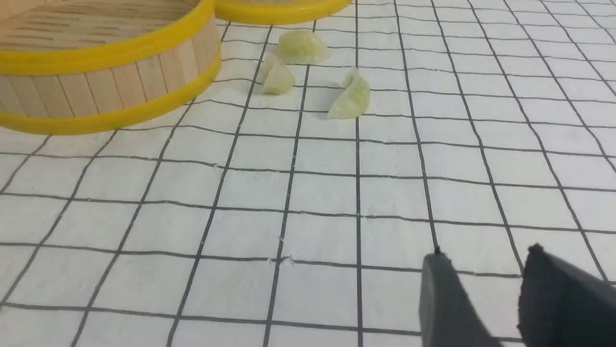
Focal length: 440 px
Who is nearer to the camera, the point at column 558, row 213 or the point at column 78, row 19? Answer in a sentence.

Out of the point at column 558, row 213 and the point at column 78, row 19, closest to the camera is the point at column 558, row 213.

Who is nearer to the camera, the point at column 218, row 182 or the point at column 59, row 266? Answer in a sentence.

Out of the point at column 218, row 182 and the point at column 59, row 266, closest to the camera is the point at column 59, row 266.

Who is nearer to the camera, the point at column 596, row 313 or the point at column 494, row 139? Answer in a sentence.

Out of the point at column 596, row 313 and the point at column 494, row 139, closest to the camera is the point at column 596, row 313.

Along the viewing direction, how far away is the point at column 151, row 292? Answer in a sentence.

The scene depth at the point at column 151, row 292 is 9.8 in.

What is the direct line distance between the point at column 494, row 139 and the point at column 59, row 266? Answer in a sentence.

distance from the point at column 494, row 139 to the point at column 59, row 266 is roughly 12.9 in

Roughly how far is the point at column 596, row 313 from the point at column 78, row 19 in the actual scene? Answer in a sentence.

In the real scene, the point at column 596, row 313 and the point at column 78, row 19 are separated by 19.8 in, point to point.

